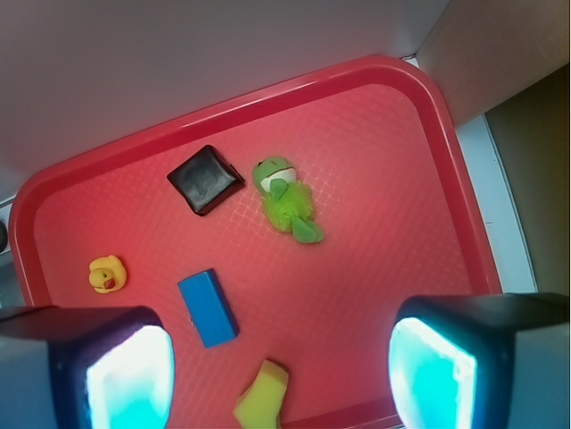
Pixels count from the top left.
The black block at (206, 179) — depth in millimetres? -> 244 mm
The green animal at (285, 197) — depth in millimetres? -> 244 mm
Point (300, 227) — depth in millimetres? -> 243 mm
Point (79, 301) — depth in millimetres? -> 274 mm
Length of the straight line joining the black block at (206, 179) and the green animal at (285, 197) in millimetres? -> 68 mm
